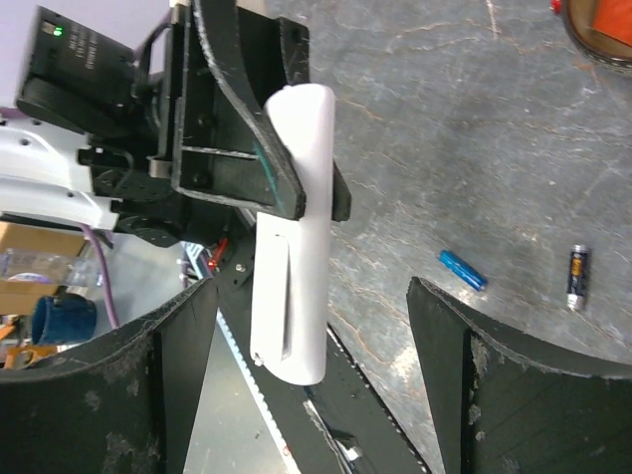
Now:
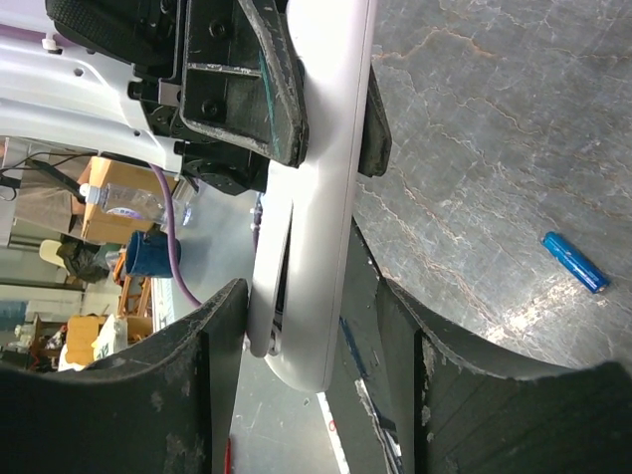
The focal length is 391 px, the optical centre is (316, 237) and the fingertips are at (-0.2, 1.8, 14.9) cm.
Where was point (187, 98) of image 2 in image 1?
[183, 172]
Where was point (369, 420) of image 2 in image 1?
[321, 435]
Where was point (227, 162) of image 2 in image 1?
[162, 217]
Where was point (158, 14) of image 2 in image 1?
[126, 97]
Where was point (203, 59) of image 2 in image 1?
[196, 143]
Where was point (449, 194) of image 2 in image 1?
[364, 229]
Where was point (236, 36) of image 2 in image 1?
[220, 126]
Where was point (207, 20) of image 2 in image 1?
[195, 114]
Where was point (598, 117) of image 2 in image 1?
[462, 164]
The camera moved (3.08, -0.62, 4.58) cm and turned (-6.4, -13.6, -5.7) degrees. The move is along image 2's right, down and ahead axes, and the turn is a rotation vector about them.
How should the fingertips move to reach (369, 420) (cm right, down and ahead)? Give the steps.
Same point in image 1: (321, 435)
Lens distortion: small
With the camera's turn undone = (321, 435) rotated by (6.4, 13.6, 5.7) degrees = (396, 391)
Shift in y = 391 − 420 = -29 px
Pixels from centre = 391 − 237 = 154 px
Depth = (focal length × move down − pixels from centre × move ahead) ÷ shift = (391 × (-0.62) − 154 × 4.58) ÷ (-29) = (-242.42 − 705.32) ÷ (-29) = -947.74 ÷ (-29) = 32.7 cm
Right of the camera ≈ 4.5 cm
Down from the camera ≈ 15.5 cm
From the fingertips = (right, down, depth) − fingertips = (4.5, 15.5, 32.7) − (-0.2, 1.8, 14.9) = (4.7, 13.7, 17.8) cm
If I closed now, would that point be between the fingertips? no
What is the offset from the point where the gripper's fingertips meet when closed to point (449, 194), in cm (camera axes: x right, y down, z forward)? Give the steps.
Same point in image 1: (364, 229)
Lens distortion: small, but there's too little parallax to triangulate reliably
Depth by eye ≈ 30.9 cm
Right of the camera = (x − centre x) × depth ÷ focal length = (449 − 316) × 30.9 ÷ 391 = 10.5 cm
Down from the camera = (y − centre y) × depth ÷ focal length = (194 − 237) × 30.9 ÷ 391 = -3.4 cm
From the fingertips = (right, down, depth) − fingertips = (10.5, -3.4, 30.9) − (-0.2, 1.8, 14.9) = (10.7, -5.2, 16.0) cm
If I closed now, would that point be between the fingertips? no
